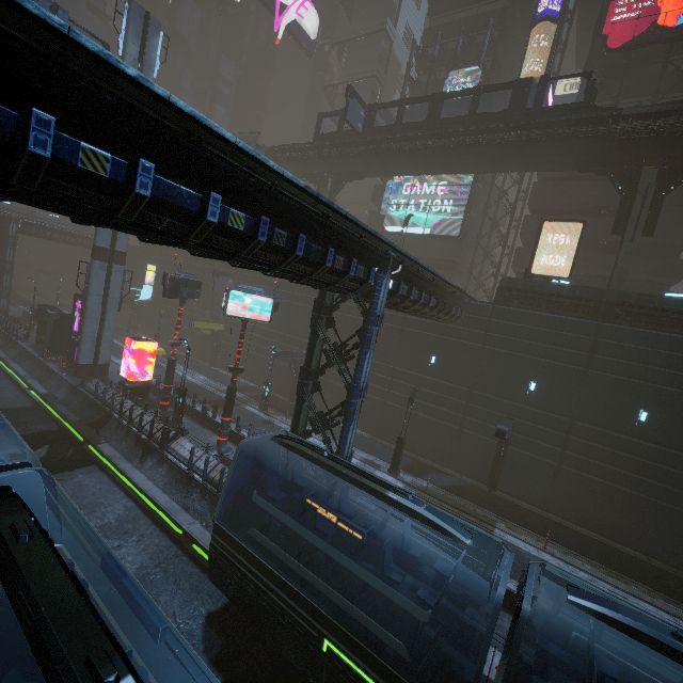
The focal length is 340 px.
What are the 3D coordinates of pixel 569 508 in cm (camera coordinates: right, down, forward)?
(1371, 1005, 2055)

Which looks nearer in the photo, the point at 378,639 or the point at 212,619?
the point at 378,639

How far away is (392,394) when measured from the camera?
26859mm

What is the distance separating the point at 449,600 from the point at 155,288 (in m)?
49.5

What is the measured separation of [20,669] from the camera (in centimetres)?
517

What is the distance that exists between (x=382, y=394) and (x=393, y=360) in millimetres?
2867

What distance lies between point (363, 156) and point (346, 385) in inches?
988

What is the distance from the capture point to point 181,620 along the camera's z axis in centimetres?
1074

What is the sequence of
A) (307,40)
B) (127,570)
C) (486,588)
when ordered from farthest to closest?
(307,40) → (486,588) → (127,570)

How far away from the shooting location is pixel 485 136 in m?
24.5

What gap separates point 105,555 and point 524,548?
59.6 ft

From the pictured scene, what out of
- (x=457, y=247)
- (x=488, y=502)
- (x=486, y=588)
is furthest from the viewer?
(x=457, y=247)

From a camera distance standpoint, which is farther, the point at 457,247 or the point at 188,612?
the point at 457,247

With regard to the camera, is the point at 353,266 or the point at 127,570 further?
the point at 127,570

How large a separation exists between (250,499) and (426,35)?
50269 millimetres

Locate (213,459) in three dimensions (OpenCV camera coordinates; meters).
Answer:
(-6.44, 5.96, 17.25)

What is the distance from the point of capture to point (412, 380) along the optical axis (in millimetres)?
26000

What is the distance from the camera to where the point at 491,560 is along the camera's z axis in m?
15.2

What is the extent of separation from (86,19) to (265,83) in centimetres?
4317

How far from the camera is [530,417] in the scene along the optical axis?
21625mm

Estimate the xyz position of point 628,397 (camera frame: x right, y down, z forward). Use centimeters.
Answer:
(1617, 316, 1927)

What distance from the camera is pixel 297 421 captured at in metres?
15.2

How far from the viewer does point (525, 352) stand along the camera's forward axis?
21.9 meters
